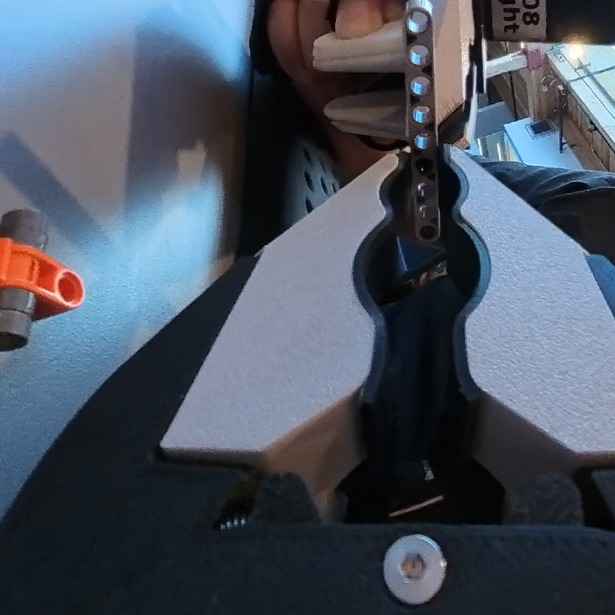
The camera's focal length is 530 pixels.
how far the surface at column 370, row 194 from the surface at column 132, row 273
Measure in centimeters. Roughly is fine. Use a full sentence.
Measured in 3D, the distance from the surface at column 370, row 194 to the surface at column 132, row 273 is 7 cm.

What's the distance to the surface at column 192, row 198 from the camera position, in centimeters? Roughly is fine. Use a full sentence.
In camera coordinates, the surface at column 192, row 198 has a depth of 19 cm.

How far into the scene is the surface at column 132, row 273, counting from the camera, in centimeters? Roughly is fine. Use a full sentence.
The range from the camera to the surface at column 132, row 273 is 15 cm.

Checking: how far is the surface at column 471, row 193 from my camera right now, in centimeters? Roughly is fine. Use a full sentence.
The distance from the camera to the surface at column 471, row 193 is 10 cm.

Estimate the true distance between the surface at column 192, row 198 and the surface at column 578, row 401. Measure in centimeters. Roughly is fine. Use a full sentence.
Taking depth into account, the surface at column 192, row 198 and the surface at column 578, row 401 are 15 cm apart.

